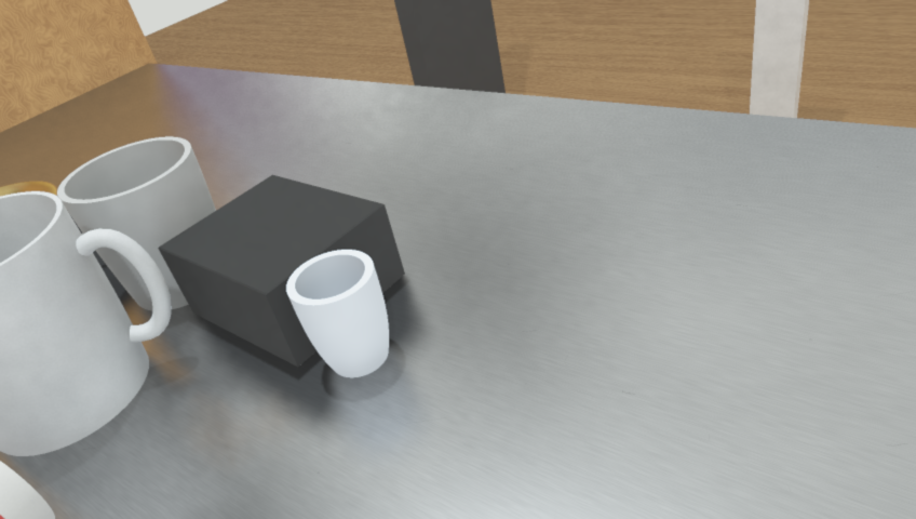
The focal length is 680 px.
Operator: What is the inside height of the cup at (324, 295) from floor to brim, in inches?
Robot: 2.2
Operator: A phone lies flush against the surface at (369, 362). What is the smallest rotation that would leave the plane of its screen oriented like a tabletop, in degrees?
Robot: 75
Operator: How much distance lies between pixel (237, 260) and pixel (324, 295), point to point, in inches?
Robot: 2.3
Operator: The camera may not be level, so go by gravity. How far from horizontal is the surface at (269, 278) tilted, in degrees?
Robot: 0
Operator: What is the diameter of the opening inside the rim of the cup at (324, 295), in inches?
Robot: 1.5
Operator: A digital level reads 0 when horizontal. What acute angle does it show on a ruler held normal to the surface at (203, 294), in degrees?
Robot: 0
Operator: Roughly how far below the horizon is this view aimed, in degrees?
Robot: 35
